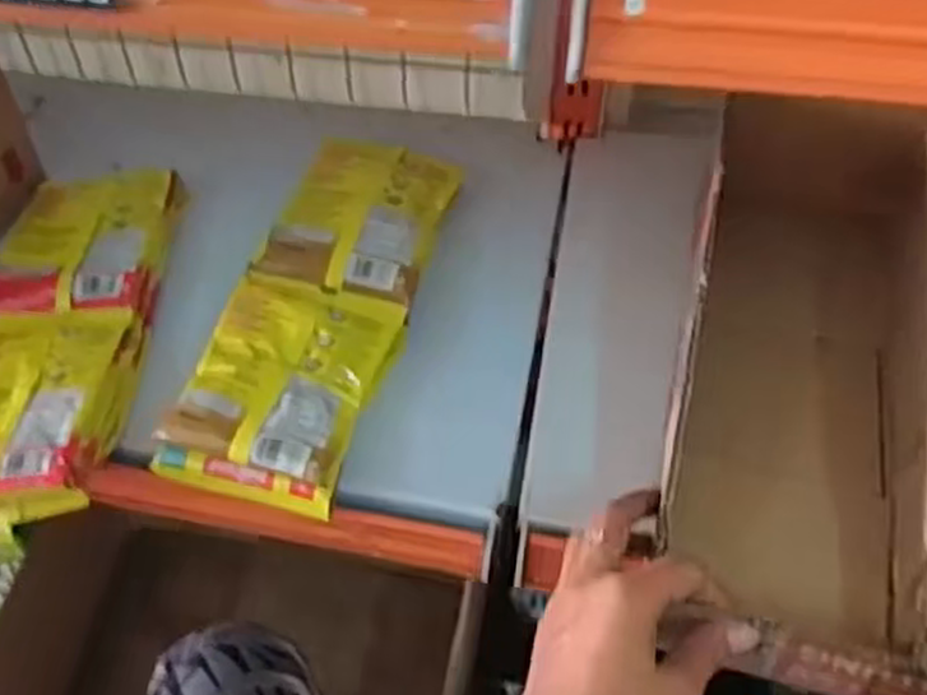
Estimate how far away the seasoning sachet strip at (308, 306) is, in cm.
60.3
